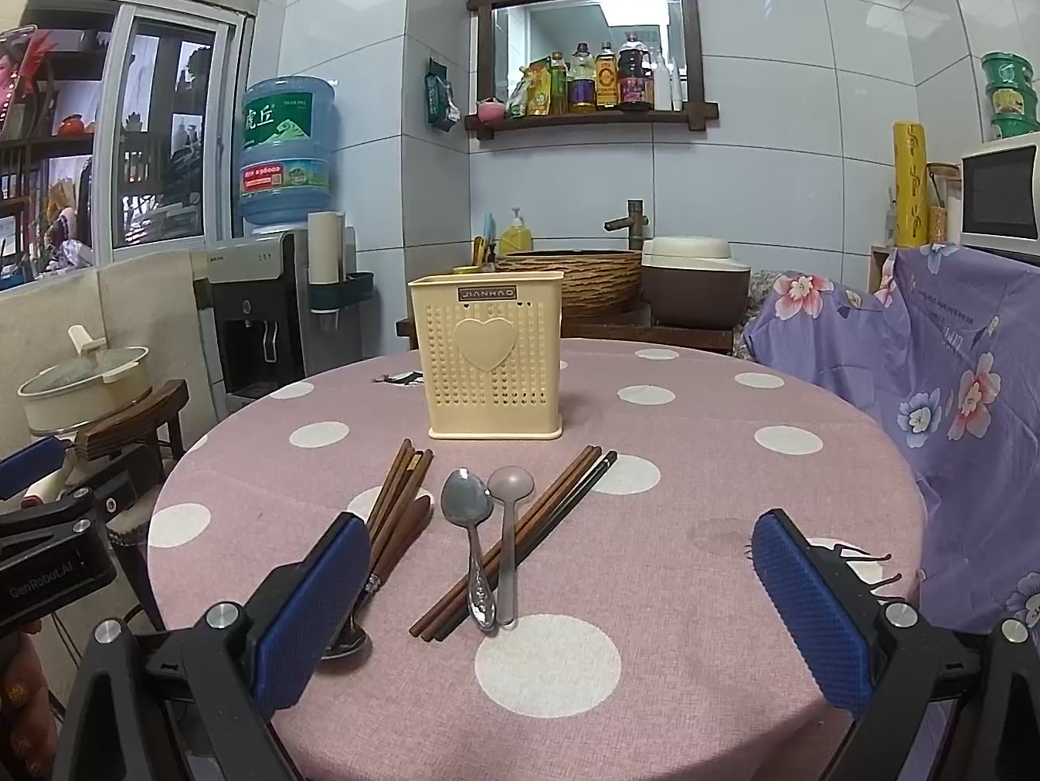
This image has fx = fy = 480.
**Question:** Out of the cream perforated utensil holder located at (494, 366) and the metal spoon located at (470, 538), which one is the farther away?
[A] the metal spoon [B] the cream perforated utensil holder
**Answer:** B

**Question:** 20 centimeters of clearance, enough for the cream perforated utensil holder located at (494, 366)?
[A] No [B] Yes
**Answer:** B

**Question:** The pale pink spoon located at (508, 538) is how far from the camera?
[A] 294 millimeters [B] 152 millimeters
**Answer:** A

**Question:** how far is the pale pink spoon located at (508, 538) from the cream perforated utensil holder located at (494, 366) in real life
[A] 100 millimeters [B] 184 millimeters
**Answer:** B

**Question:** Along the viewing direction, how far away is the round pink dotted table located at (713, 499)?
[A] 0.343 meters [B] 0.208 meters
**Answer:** A

